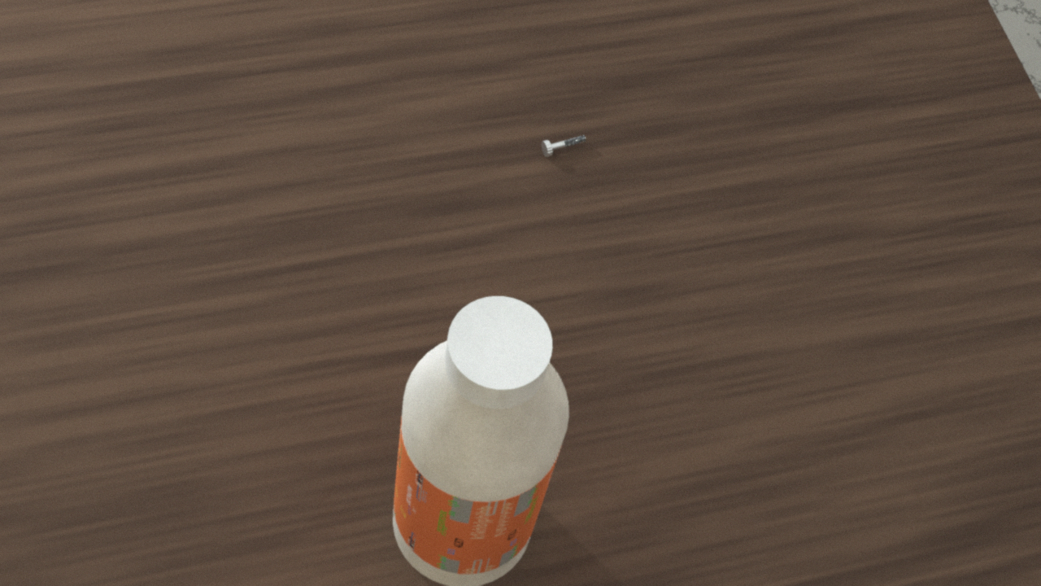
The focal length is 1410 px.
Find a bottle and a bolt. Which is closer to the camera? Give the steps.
Bottle: at (478, 443), depth ≈ 41.6 cm
Bolt: at (559, 145), depth ≈ 60.8 cm
Depths: 41.6 < 60.8
Closer: bottle
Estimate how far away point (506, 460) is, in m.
0.421
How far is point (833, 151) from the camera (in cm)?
62.9
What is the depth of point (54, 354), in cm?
53.8
